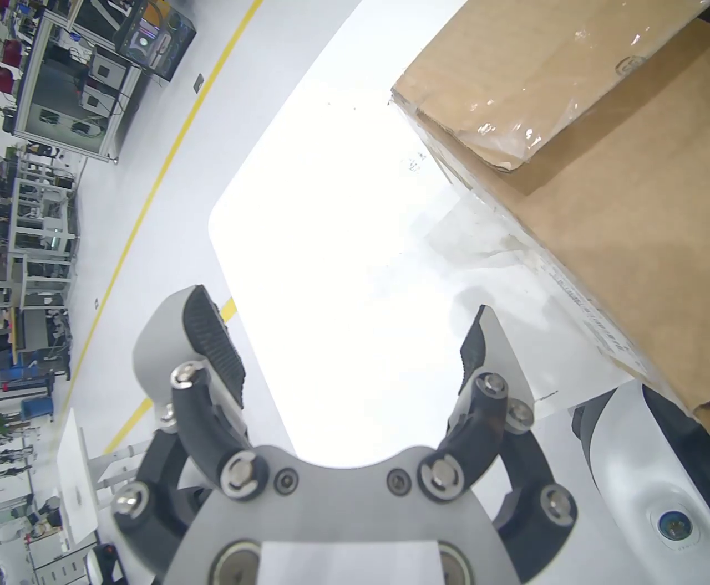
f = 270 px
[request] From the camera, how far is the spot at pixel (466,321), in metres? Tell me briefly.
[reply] The camera is separated from the spot at pixel (466,321) by 0.30 m.
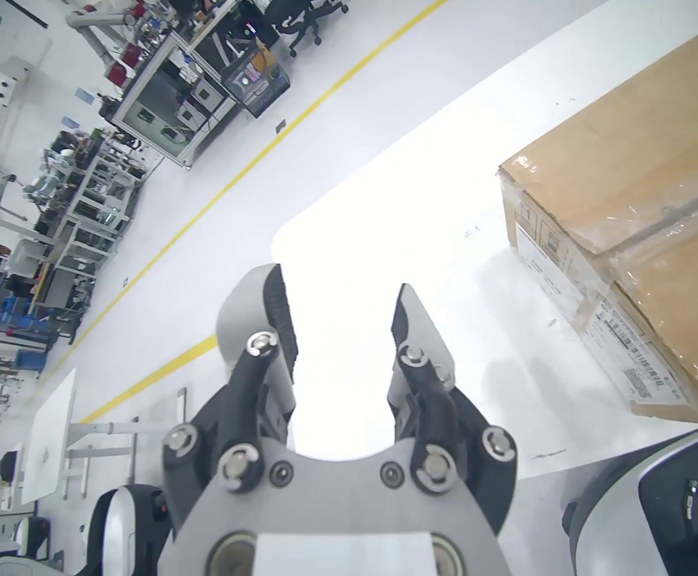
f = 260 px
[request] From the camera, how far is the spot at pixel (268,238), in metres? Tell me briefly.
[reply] The camera is separated from the spot at pixel (268,238) by 1.76 m.
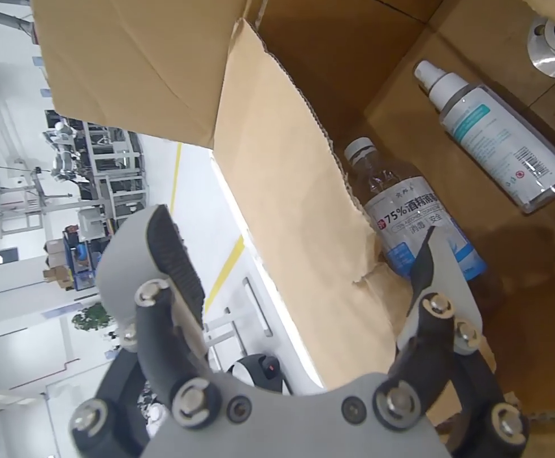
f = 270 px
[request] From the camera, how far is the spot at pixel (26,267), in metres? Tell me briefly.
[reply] The camera is separated from the spot at pixel (26,267) by 5.46 m.
